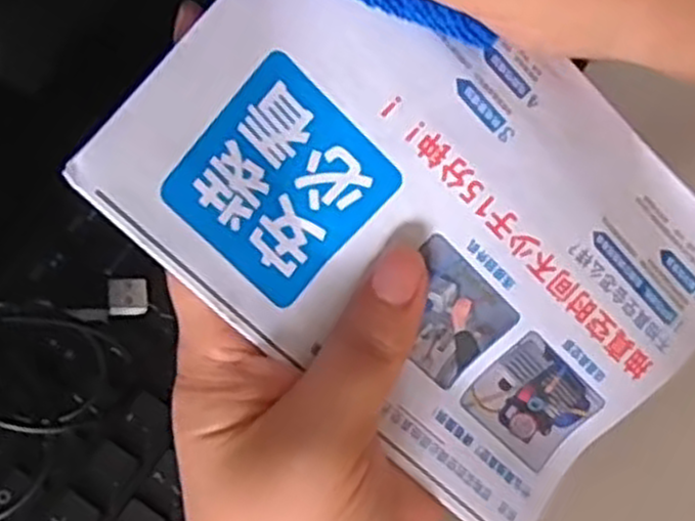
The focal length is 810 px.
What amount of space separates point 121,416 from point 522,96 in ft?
0.55

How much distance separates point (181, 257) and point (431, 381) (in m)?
0.08

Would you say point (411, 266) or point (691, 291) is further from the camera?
point (691, 291)

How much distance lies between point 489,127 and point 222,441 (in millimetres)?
106

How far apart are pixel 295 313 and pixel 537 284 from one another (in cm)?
6.9

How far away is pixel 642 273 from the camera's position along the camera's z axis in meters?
0.23

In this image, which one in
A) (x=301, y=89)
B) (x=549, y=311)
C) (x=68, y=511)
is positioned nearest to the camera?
(x=301, y=89)

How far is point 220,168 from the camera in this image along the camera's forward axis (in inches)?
7.71

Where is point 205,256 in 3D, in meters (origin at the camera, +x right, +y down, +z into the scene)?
(-0.033, -0.001, 0.196)

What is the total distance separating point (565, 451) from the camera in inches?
9.64

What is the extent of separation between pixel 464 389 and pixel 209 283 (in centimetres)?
8.2

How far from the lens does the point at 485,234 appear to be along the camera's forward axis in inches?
8.76

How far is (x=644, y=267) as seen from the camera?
23.6 centimetres

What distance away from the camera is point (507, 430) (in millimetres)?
240

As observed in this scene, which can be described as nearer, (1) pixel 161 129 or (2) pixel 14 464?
(1) pixel 161 129

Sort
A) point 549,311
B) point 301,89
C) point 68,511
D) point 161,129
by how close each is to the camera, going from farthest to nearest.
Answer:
1. point 68,511
2. point 549,311
3. point 301,89
4. point 161,129

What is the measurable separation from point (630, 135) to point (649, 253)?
36 millimetres

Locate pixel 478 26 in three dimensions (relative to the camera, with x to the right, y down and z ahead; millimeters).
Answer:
(33, -60, 203)

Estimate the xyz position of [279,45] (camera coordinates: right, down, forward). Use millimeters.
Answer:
(-16, -53, 201)

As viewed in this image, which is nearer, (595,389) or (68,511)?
(595,389)

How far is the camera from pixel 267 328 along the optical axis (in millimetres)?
210

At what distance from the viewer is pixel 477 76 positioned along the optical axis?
0.21m

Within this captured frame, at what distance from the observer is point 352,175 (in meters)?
0.21
